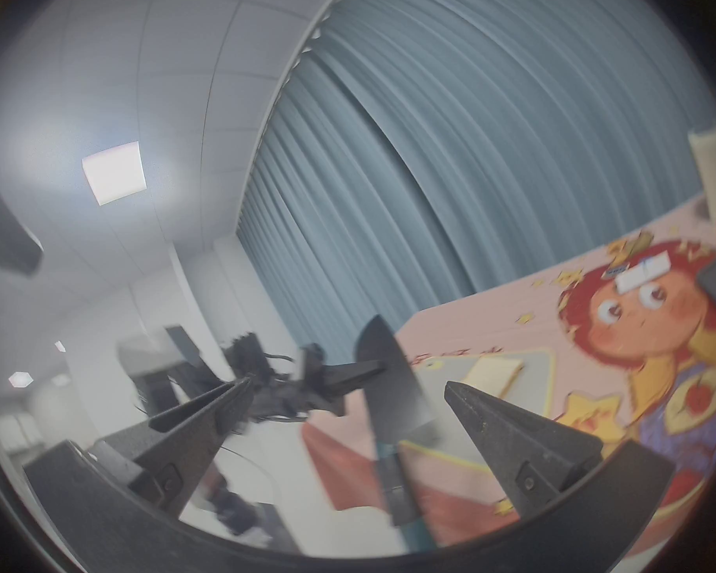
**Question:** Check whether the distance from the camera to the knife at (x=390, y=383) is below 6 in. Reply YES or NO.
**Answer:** NO

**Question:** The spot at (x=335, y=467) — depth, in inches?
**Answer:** around 10.6 in

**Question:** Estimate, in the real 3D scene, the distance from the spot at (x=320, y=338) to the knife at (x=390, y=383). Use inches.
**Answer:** around 99.0 in

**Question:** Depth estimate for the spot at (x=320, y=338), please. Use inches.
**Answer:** around 102.4 in

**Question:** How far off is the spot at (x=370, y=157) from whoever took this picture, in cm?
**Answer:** around 116.0 cm

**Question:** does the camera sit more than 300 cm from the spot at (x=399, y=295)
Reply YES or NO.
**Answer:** NO

